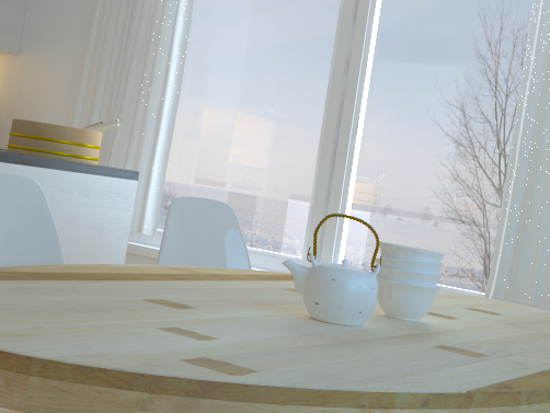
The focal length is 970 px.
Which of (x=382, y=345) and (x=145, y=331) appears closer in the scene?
(x=145, y=331)

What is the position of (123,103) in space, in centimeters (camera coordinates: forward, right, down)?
(542, -85, -58)

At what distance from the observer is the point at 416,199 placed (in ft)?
15.4

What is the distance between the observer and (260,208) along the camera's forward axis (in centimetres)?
515

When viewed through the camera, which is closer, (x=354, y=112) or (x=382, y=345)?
(x=382, y=345)

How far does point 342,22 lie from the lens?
4.92m

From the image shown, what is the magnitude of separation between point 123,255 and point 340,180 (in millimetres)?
1257

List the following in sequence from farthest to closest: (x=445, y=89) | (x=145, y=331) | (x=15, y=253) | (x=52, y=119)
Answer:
1. (x=52, y=119)
2. (x=445, y=89)
3. (x=15, y=253)
4. (x=145, y=331)

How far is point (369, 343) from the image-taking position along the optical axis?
5.65ft

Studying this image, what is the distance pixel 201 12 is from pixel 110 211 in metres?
1.83

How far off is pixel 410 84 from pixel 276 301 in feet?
9.21

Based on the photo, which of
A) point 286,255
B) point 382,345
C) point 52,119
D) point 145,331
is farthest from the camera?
point 52,119

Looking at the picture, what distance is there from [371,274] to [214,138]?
137 inches

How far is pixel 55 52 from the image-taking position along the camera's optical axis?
19.4 ft

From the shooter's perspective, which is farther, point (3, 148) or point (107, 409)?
point (3, 148)

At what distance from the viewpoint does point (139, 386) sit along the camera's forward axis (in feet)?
3.91

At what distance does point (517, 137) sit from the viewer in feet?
14.2

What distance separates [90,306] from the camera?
5.42ft

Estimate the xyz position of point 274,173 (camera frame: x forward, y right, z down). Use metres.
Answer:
(5.12, 0.00, -0.17)

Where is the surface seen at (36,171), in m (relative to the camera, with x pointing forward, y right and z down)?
(3.66, -0.90, -0.13)

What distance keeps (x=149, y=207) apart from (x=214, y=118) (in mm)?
600

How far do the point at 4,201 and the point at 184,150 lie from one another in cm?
284

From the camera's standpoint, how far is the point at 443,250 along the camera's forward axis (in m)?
4.60
